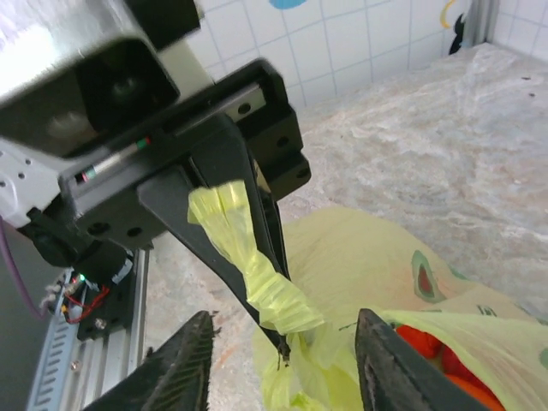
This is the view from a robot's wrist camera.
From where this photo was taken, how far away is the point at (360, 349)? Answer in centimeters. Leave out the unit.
8.9
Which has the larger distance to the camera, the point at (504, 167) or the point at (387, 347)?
point at (504, 167)
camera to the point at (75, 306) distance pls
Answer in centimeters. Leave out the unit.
44.8
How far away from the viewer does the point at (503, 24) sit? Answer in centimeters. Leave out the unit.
65.5
